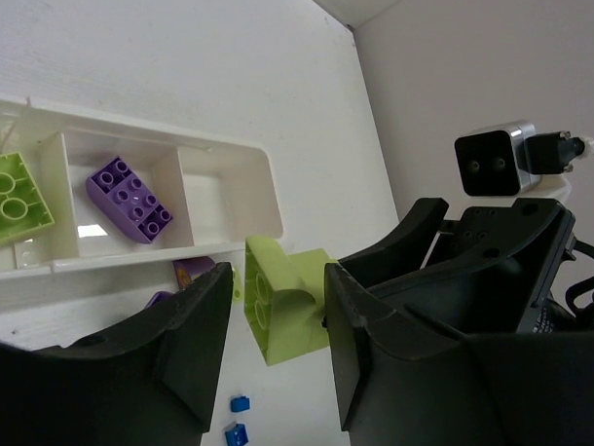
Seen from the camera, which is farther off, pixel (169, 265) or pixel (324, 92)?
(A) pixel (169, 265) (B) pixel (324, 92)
B
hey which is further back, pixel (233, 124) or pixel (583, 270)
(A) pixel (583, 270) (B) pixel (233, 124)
A
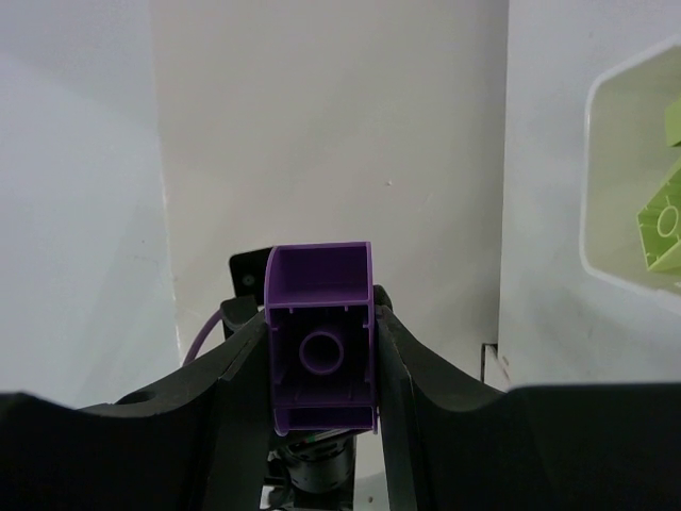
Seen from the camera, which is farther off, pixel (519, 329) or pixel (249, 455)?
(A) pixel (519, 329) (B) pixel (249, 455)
A
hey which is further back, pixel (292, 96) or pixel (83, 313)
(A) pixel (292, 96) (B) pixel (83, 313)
B
